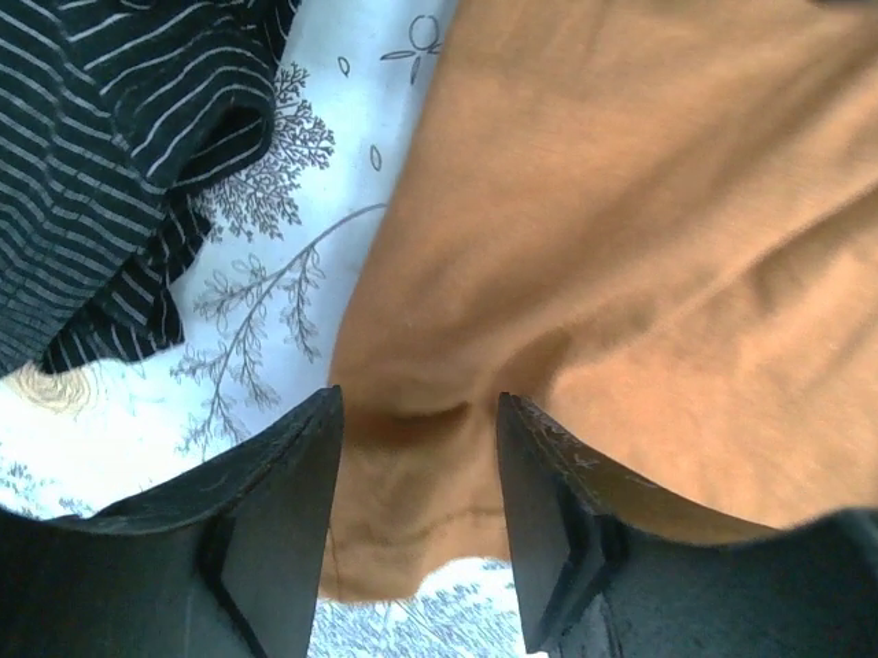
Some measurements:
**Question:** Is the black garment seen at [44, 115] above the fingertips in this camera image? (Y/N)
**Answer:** Y.

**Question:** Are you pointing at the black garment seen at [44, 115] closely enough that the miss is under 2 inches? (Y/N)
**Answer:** N

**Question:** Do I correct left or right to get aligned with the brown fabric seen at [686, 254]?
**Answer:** Horizontally, the brown fabric seen at [686, 254] is offset from the gripper to the right.

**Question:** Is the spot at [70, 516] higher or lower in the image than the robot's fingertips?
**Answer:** The spot at [70, 516] is lower in the image.

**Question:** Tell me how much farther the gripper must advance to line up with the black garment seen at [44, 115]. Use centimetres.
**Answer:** Measured along the approach axis, the fingertips are short of the black garment seen at [44, 115] by 3.1 centimetres.

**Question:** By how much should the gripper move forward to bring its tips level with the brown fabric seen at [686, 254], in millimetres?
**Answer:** Along where the gripper points, the separation between its tips and the brown fabric seen at [686, 254] is 11 millimetres.

